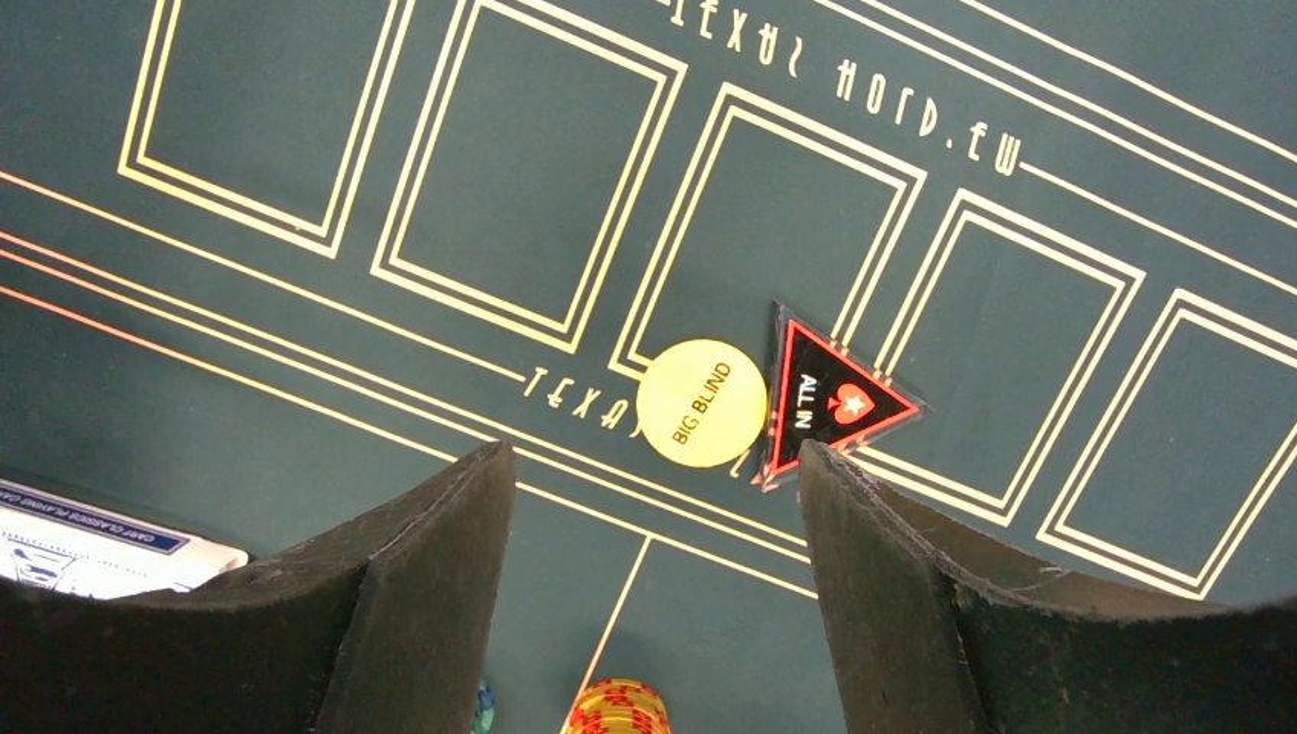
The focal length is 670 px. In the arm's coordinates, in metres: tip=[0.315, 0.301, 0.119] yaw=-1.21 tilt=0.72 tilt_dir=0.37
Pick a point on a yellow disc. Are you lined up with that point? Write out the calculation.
Yellow disc: pixel (699, 401)
Where the gripper would land if it went straight down: (655, 421)
Error right in the image ~ 0.017 m
Error up in the image ~ 0.008 m
Image right, in the arm's axes = (cos(yaw), sin(yaw)) = (cos(-1.21), sin(-1.21)) = (0.353, -0.936)
Image up, in the arm's axes = (-sin(yaw), cos(yaw)) = (0.936, 0.353)
Move = error right * image right + error up * image up = 0.017 * (0.353, -0.936) + 0.008 * (0.936, 0.353) = (0.013, -0.013) m
New position = tip + move = (0.315, 0.301) + (0.013, -0.013) = (0.328, 0.288) m
Distance to move = sqrt(0.013**2 + (-0.013)**2) = 0.018 m
Lined up (within 0.02 m)? 0.018 < 0.02, so yes
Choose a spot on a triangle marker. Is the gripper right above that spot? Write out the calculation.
Triangle marker: pixel (840, 404)
Where the gripper would land if it went straight down: (655, 421)
Error right in the image ~ 0.068 m
Error up in the image ~ 0.007 m
Image right, in the arm's axes = (cos(yaw), sin(yaw)) = (cos(-1.21), sin(-1.21)) = (0.353, -0.936)
Image up, in the arm's axes = (-sin(yaw), cos(yaw)) = (0.936, 0.353)
Move = error right * image right + error up * image up = 0.068 * (0.353, -0.936) + 0.007 * (0.936, 0.353) = (0.031, -0.061) m
New position = tip + move = (0.315, 0.301) + (0.031, -0.061) = (0.346, 0.240) m
Distance to move = sqrt(0.031**2 + (-0.061)**2) = 0.068 m
Lined up (within 0.02 m)? 0.068 >= 0.02, so no
